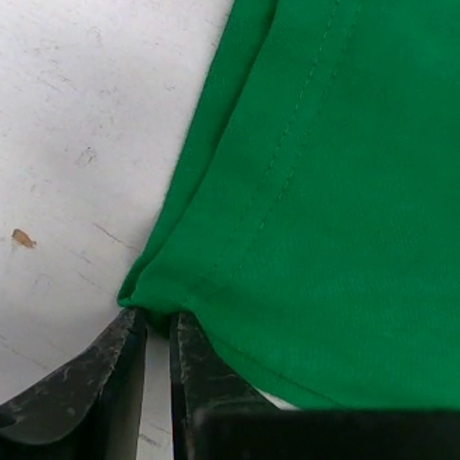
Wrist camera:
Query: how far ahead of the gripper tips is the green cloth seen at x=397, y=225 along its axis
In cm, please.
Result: 1.7 cm
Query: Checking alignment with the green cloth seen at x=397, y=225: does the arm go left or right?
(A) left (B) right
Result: B
